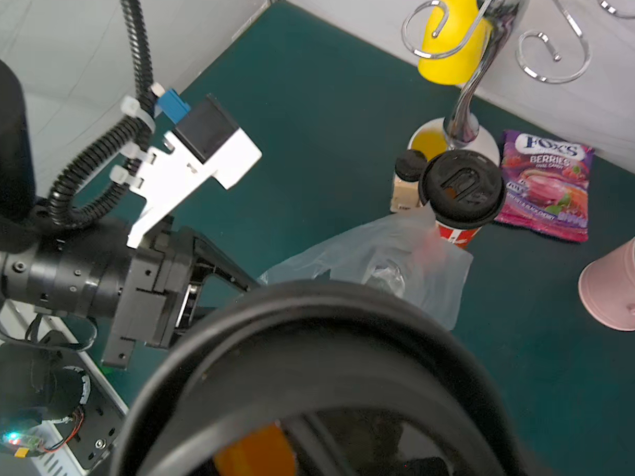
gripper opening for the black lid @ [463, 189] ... 9 centimeters
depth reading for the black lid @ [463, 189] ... 37 centimeters
